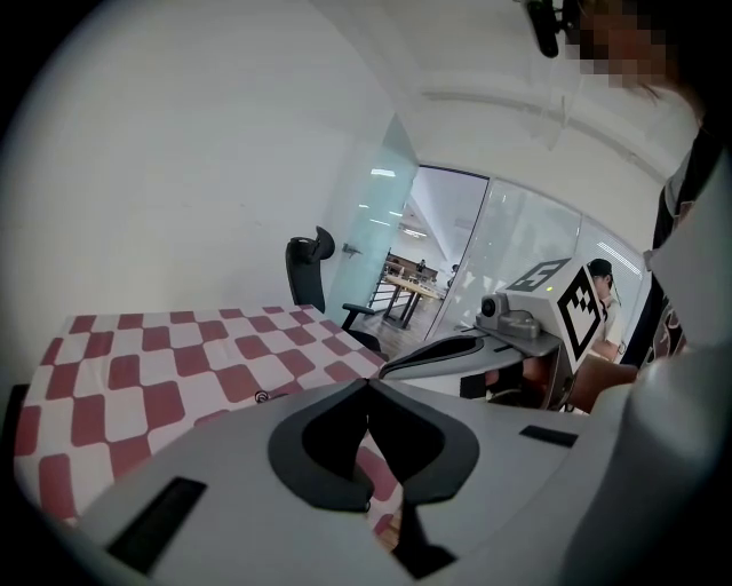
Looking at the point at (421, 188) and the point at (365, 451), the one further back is the point at (421, 188).
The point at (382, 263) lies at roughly two hundred nineteen centimetres from the camera.
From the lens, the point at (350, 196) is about one hundred thirty-five centimetres away.
